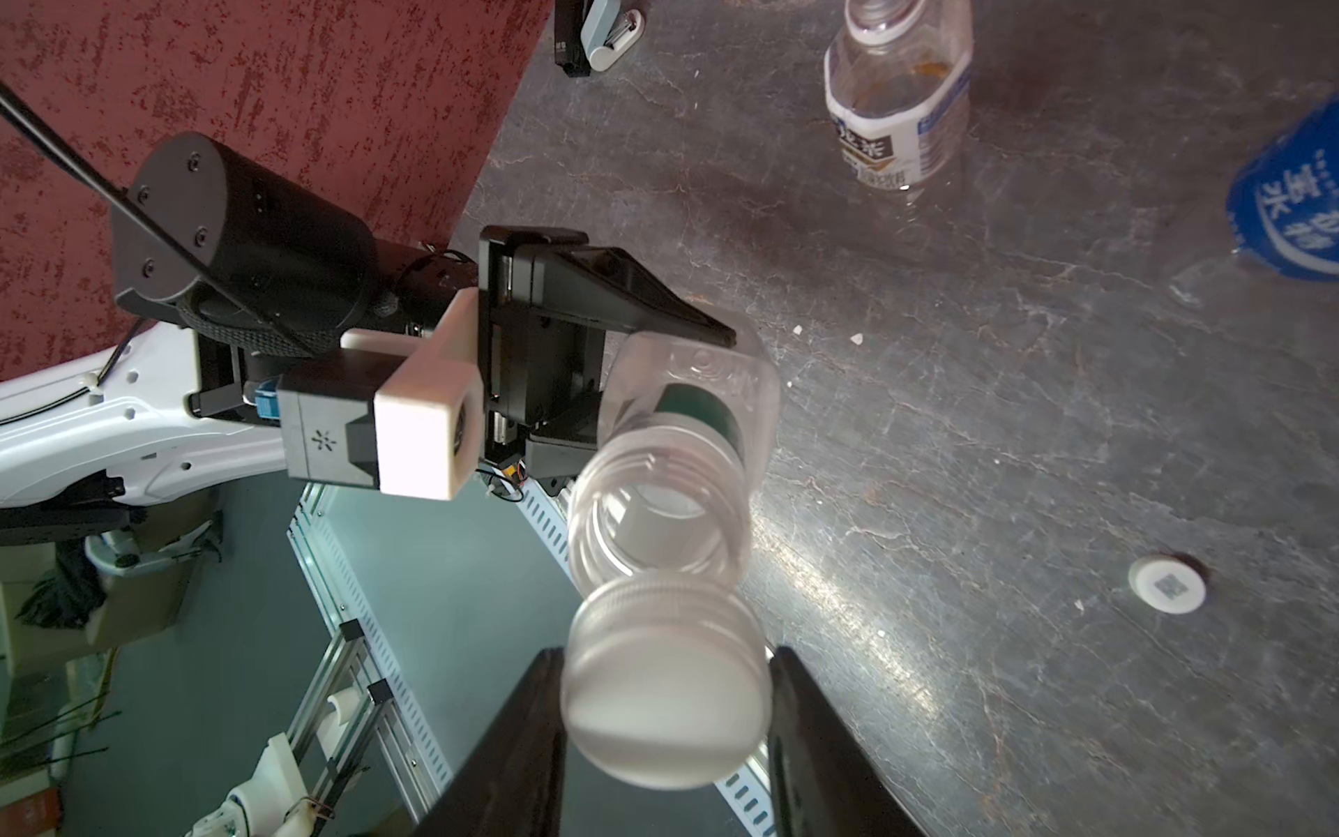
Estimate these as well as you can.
Making a collage where they overlap and the real depth order is kept, which of the small white cap at 1164,579 or the wide plain white plastic cap at 667,684 goes behind? Answer in JSON. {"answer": "the small white cap"}
Reading the objects left to right like words in a sentence, does the small white cap at 1164,579 come before or after the wide plain white plastic cap at 667,684? Answer in JSON. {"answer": "after"}
A gripper starting at the camera moves straight at a fixed speed. Which of the small white cap at 1164,579 or the wide plain white plastic cap at 667,684 takes more time to reach? Answer in JSON. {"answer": "the small white cap"}
After mirroring the image horizontally, which of the two has the larger x coordinate, the small white cap at 1164,579 or the wide plain white plastic cap at 667,684? Answer in JSON. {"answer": "the wide plain white plastic cap"}
